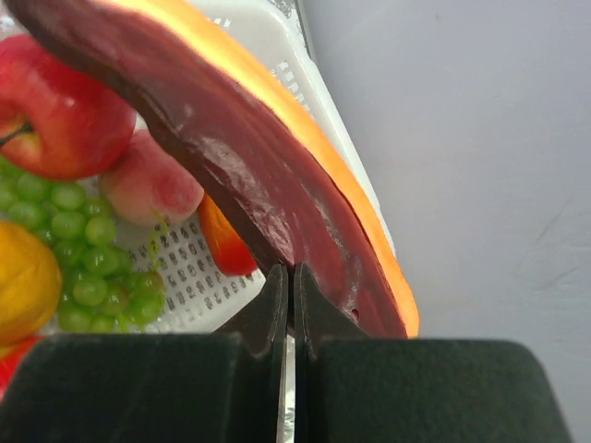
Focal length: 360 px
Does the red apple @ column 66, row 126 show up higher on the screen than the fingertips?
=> Yes.
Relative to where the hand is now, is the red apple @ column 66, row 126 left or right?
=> Left.
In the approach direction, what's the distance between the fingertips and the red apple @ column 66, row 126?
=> 7.4 centimetres.
